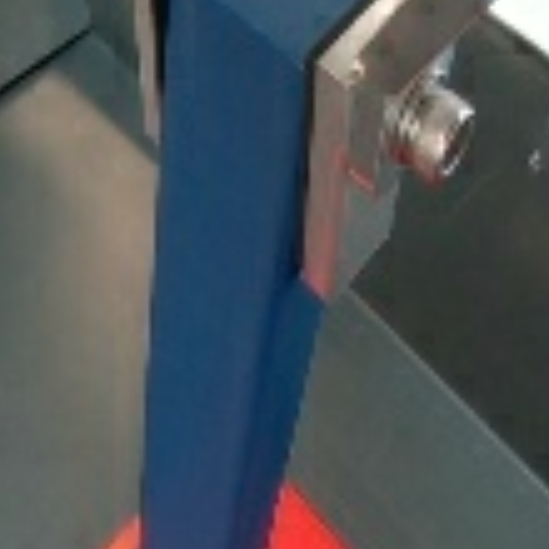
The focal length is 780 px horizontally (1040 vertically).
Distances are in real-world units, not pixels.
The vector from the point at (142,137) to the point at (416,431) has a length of 24 cm.
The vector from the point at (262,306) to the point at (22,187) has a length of 38 cm.
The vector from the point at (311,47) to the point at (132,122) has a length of 43 cm.
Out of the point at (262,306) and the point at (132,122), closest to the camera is the point at (262,306).
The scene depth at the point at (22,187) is 51 cm.
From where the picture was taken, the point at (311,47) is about 13 cm away.
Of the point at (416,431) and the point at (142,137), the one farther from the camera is the point at (142,137).
